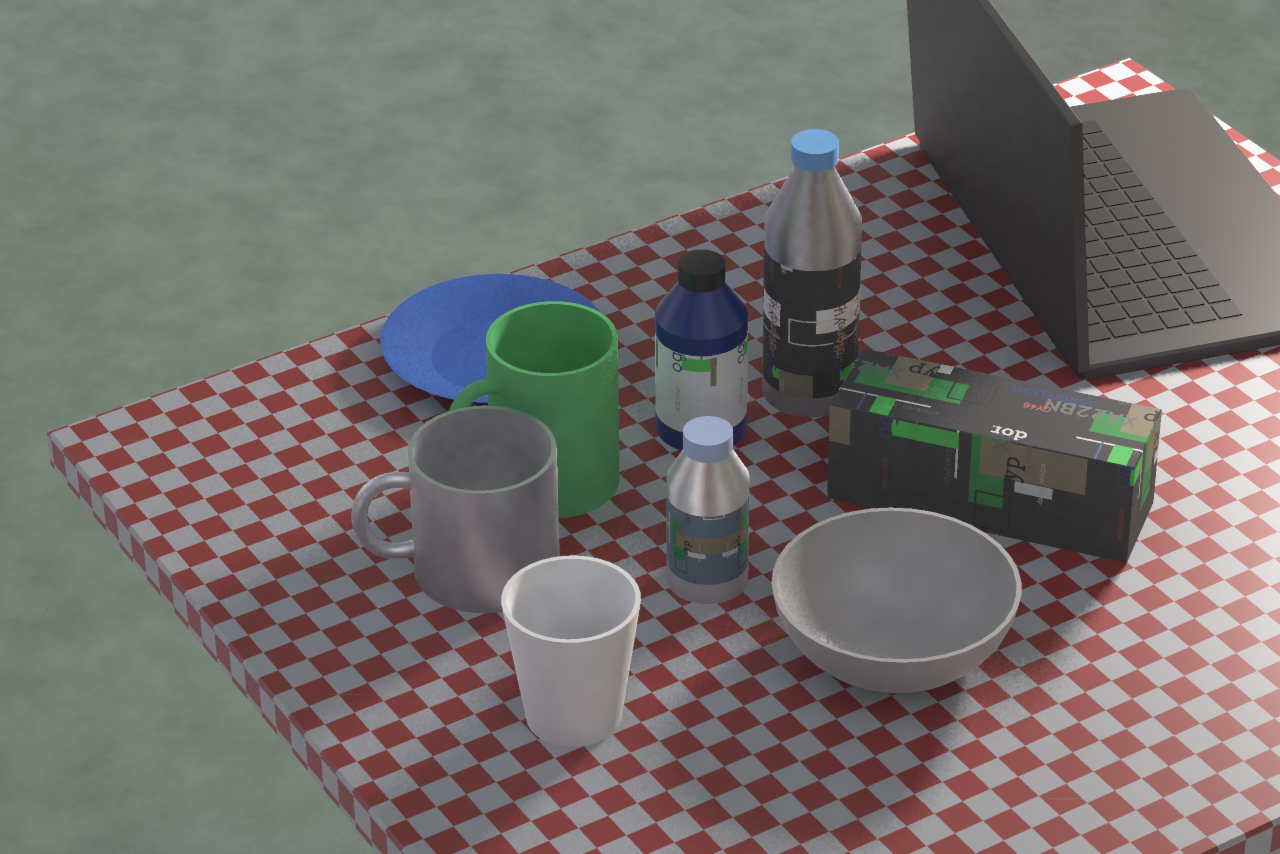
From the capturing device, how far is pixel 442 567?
2.25 metres

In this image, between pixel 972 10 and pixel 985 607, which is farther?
pixel 972 10

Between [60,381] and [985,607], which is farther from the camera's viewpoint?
[60,381]

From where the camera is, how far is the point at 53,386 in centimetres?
362.2

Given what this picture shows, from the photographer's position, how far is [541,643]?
210.1 cm

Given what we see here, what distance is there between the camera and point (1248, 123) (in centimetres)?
400.3

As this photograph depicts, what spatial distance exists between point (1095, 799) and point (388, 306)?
1.73 metres

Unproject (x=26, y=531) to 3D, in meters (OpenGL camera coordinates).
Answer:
(-0.568, -0.097, -3.433)

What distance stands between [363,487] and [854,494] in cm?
31.8

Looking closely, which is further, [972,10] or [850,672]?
[972,10]

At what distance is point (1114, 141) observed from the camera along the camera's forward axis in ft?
8.77

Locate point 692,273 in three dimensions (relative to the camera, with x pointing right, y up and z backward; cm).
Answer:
(3.3, 9.6, -232.8)

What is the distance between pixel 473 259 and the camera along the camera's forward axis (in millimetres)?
3799

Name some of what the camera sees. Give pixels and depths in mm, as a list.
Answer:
- laptop (1143, 193): 2614 mm

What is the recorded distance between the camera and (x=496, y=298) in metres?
2.52

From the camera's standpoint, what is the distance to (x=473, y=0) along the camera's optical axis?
423.5cm

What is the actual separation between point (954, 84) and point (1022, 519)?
0.39 m

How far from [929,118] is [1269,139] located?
55.83 inches
